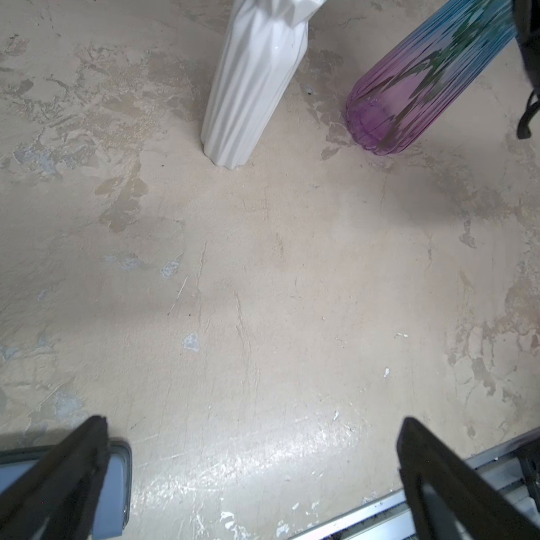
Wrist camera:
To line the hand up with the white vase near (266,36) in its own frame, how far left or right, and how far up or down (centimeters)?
right 1 and up 12

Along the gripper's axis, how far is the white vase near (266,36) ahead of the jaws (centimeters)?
18

